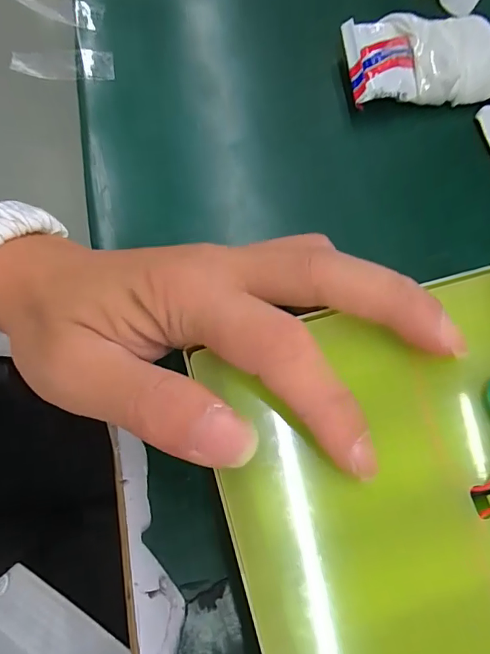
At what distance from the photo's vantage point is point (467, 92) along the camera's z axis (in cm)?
25.8

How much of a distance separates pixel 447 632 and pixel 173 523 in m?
0.113

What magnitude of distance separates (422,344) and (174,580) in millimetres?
140

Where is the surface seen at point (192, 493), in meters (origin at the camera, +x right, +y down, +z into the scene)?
(-0.023, 0.074, 0.197)

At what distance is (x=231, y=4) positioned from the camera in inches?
10.82

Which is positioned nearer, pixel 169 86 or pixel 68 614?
pixel 169 86

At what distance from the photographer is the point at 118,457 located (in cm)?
20.0

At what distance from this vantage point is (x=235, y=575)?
18.8 centimetres

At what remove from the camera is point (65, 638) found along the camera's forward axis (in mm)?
311

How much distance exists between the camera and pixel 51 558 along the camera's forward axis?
1.249 ft

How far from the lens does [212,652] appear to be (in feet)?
0.580

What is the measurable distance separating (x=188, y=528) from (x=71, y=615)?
0.661ft

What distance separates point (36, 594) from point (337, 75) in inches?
15.43

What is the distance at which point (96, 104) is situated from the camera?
0.261 metres

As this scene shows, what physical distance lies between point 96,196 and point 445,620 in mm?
234

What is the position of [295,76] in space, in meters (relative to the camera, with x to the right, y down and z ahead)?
(0.029, -0.138, 0.265)

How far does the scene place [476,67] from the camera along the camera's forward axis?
25.5 centimetres

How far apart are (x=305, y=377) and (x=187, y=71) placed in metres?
0.223

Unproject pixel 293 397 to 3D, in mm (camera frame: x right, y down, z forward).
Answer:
(13, 20, 125)
